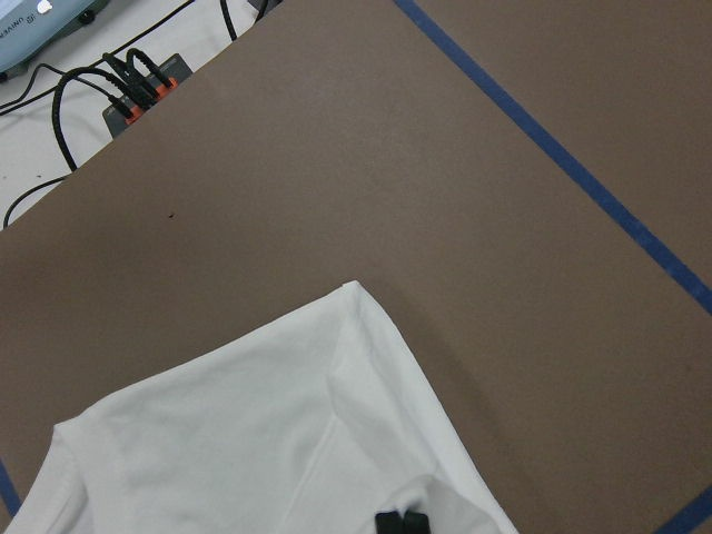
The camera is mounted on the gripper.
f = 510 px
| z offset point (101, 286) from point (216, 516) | 50 mm |
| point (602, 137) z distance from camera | 310 mm |
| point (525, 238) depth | 304 mm |
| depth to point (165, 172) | 359 mm |
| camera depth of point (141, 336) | 334 mm |
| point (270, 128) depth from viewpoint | 352 mm |
